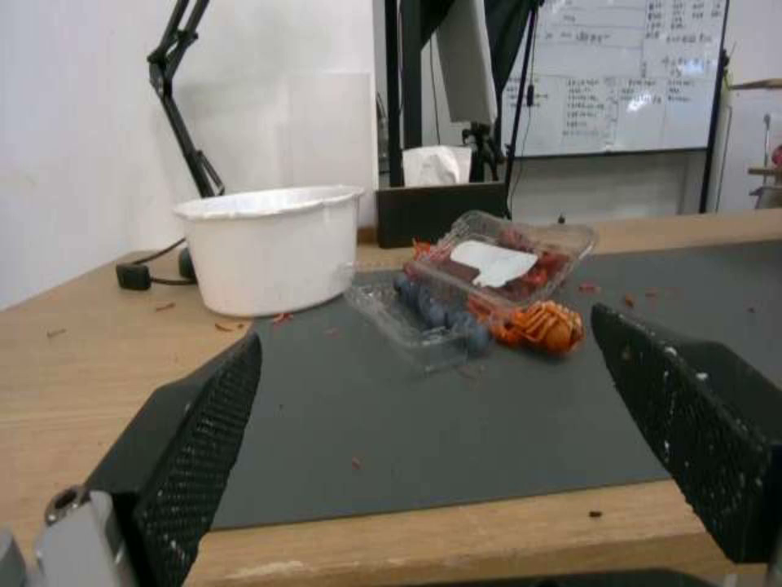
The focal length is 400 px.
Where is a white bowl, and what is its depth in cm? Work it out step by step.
Pixel: (273, 245)
Opposite edges: (193, 261), (356, 242)
Size in the image = √((356 - 193)² + (261 - 242)²) = 164 px
Real size ≈ 18.3 cm
Distance from the camera = focal length × real size / size in the image = 400 × 18.3 / 164 = 44.6 cm
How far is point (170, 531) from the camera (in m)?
0.076
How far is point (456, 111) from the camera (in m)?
1.561
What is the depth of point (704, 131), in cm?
257.9
